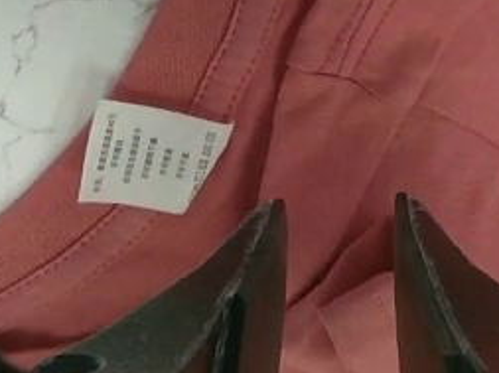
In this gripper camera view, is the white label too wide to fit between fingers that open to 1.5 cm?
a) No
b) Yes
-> b
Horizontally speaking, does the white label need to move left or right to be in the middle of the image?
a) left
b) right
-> b
